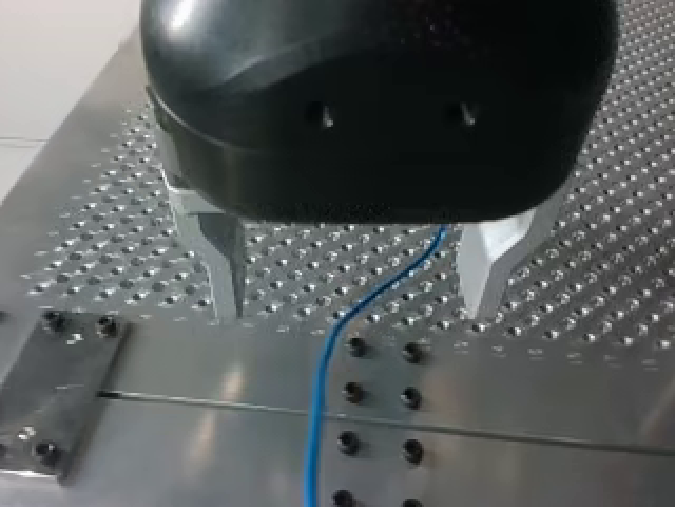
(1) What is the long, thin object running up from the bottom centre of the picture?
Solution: A blue cable
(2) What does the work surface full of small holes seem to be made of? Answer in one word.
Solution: Metal
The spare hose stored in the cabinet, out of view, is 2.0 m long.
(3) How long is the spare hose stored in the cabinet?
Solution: 2.0 m
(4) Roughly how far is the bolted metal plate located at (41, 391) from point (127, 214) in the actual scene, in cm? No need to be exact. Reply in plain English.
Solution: Straight line: 15 cm.
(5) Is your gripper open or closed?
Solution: It's open
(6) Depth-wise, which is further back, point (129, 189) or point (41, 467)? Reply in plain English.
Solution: Point (129, 189) is the more distant one.
